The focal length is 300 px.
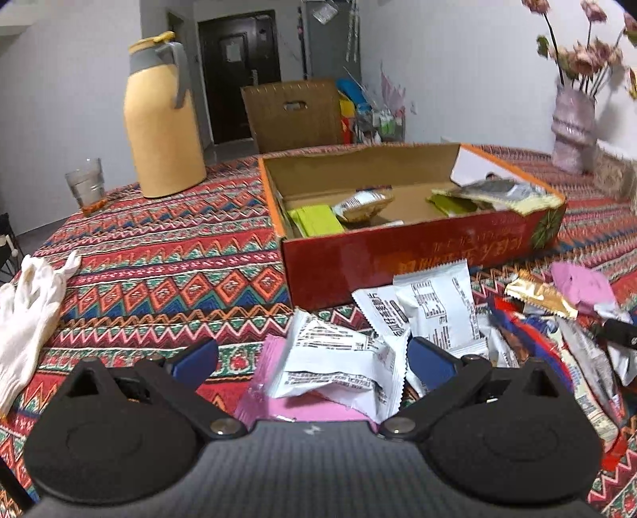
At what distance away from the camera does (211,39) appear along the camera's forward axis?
332.6 centimetres

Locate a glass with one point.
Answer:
(86,183)

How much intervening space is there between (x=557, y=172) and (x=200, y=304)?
825 mm

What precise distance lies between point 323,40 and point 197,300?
9.868ft

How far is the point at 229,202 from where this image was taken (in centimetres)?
43.1

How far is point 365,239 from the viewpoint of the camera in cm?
20.3

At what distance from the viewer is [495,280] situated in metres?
0.248

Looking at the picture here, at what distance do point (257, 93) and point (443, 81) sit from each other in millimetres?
1011

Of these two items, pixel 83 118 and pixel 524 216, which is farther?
pixel 83 118

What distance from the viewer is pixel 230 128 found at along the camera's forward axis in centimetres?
421.7

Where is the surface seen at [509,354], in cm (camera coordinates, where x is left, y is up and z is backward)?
(-13.1, -5.8, -16.1)

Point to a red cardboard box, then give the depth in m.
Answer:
[418,255], 0.225 m

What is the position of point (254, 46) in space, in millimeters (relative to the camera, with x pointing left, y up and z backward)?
(891, 3309, -3531)

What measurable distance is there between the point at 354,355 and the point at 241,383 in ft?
0.270

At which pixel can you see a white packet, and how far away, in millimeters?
(339,367), 149 millimeters

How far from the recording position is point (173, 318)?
23.8cm

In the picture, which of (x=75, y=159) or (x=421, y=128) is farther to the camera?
(x=75, y=159)

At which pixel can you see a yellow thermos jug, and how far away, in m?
(161, 120), 0.420 m

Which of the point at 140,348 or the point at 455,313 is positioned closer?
the point at 455,313

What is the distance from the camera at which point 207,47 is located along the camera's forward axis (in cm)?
339.3

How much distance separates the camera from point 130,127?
418 millimetres
